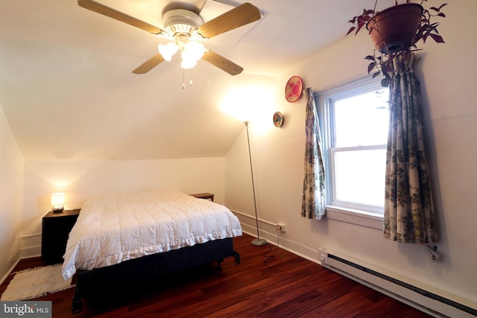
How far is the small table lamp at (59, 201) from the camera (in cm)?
332.8
